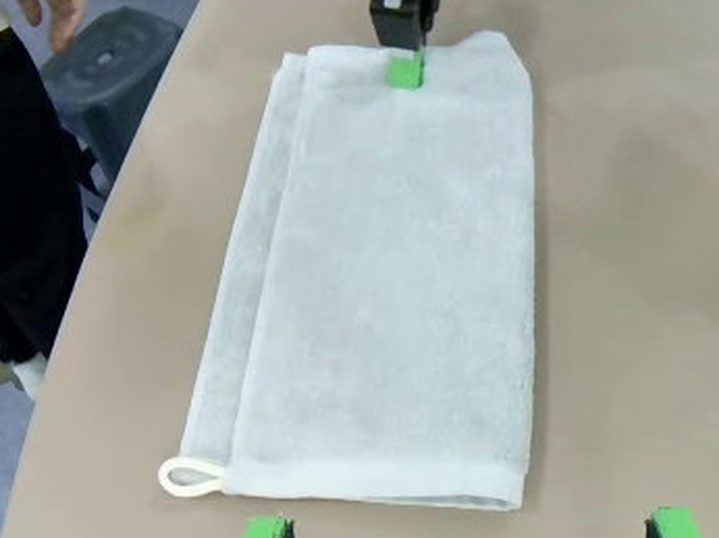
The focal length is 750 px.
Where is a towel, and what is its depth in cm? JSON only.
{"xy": [364, 374], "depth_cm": 40.9}
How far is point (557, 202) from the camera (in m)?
0.464
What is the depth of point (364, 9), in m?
0.567
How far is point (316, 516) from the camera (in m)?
0.373
